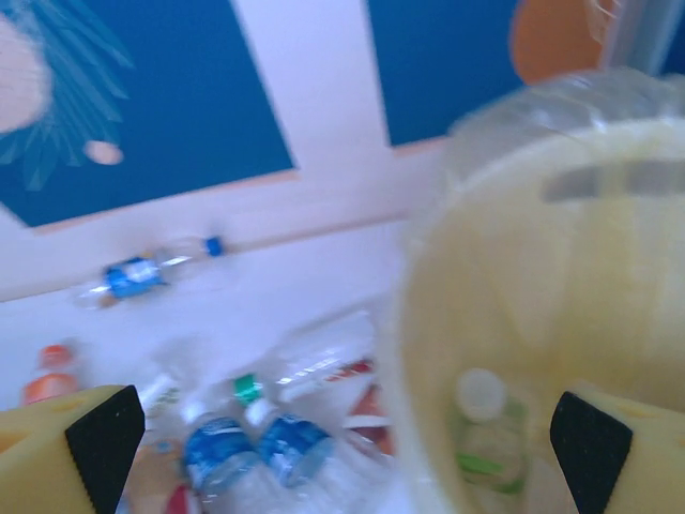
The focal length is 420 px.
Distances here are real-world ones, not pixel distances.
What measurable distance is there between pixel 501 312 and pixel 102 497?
29.9 cm

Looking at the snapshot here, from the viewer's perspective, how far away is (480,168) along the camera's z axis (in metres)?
0.238

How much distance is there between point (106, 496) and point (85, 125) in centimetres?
52.6

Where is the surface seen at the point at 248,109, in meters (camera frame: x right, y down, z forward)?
(-0.107, -0.173, 0.492)

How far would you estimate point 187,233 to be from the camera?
2.110 feet

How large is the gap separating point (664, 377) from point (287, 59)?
464 mm

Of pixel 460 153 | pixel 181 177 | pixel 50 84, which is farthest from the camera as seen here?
pixel 181 177

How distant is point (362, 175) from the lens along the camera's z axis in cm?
57.6

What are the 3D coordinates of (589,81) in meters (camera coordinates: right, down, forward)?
(0.143, -0.100, 0.239)

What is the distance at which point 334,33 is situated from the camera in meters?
0.432

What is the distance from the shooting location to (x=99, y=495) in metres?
0.080

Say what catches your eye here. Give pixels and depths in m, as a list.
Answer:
- bin [514,269]: 0.299 m

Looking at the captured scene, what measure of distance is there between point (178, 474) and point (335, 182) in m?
0.393

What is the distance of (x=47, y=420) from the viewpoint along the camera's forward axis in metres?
0.073

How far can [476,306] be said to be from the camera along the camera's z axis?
0.311 metres

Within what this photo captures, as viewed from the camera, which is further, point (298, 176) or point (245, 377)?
point (298, 176)

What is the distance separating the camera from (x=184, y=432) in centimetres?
49.5

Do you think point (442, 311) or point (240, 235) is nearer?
point (442, 311)
